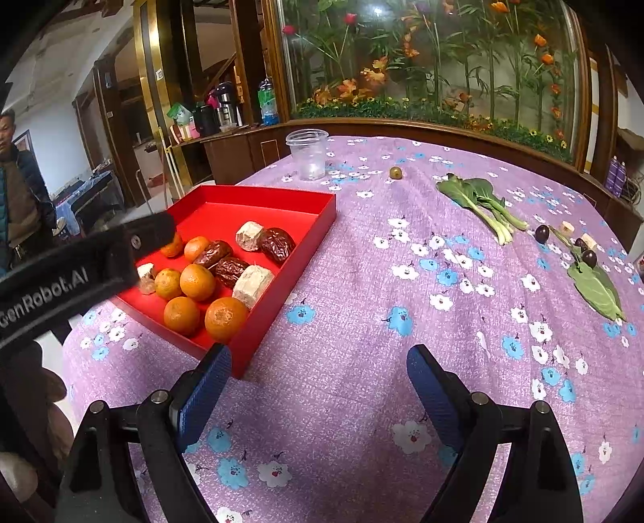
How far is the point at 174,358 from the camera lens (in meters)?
0.182

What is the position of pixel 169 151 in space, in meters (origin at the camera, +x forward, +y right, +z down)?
(1.599, -1.248, -1.062)

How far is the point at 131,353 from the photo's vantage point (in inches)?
7.20

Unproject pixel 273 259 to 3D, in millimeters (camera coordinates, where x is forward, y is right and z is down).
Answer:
(243, -44, -18)

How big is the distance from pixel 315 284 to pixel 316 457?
0.152 meters

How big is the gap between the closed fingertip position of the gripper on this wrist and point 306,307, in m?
0.086

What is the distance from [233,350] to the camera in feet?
0.509

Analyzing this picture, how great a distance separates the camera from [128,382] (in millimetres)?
158

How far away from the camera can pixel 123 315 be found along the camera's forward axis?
22.2 centimetres

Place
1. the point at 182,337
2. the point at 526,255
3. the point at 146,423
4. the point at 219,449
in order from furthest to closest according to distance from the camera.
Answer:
the point at 526,255, the point at 182,337, the point at 219,449, the point at 146,423

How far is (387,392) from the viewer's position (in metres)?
0.150

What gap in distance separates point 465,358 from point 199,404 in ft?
0.576

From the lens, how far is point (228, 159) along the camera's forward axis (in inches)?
57.95

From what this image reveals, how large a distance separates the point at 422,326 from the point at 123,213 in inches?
160.10

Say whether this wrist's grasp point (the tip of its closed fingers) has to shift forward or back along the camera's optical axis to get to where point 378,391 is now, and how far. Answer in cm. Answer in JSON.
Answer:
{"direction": "forward", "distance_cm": 2.2}

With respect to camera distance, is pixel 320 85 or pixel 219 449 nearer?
pixel 219 449

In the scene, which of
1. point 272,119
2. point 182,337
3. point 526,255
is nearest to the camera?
point 182,337

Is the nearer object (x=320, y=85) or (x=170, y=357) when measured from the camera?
(x=170, y=357)

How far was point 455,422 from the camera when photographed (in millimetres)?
61

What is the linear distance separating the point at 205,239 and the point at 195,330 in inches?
4.35

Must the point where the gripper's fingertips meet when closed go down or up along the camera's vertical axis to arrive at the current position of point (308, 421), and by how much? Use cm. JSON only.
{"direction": "down", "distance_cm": 5.7}

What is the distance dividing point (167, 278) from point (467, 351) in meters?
0.274

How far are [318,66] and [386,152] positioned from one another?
1074mm

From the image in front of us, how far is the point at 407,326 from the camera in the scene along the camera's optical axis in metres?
0.187

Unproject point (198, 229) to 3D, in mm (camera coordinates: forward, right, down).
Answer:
(322, -173, -69)

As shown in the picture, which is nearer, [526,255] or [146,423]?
[146,423]

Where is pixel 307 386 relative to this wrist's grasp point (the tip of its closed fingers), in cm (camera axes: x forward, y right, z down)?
(3.1, -0.9, 3.9)
